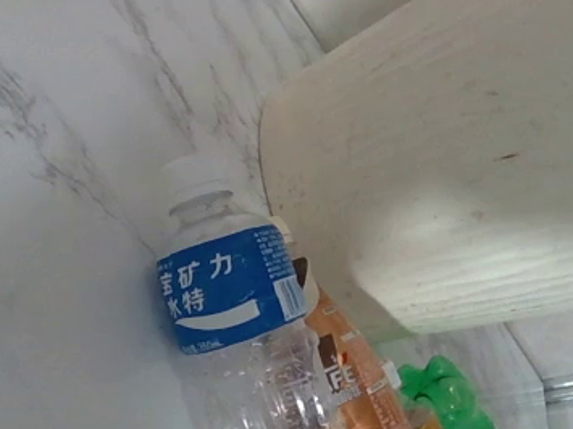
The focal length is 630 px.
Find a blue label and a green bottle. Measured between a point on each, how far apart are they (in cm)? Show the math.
Blue label: at (231, 289), depth ~ 27.4 cm
Green bottle: at (439, 387), depth ~ 45.1 cm
Difference in the image plane ~ 16.8 cm
Depth difference = 45.1 - 27.4 = 17.7 cm
Distance = sqrt(difference in the image plane**2 + depth difference**2) = sqrt(16.8**2 + 17.7**2) = 24.4 cm
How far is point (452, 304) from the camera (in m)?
0.399
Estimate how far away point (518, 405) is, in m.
0.770
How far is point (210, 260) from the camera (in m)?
0.275
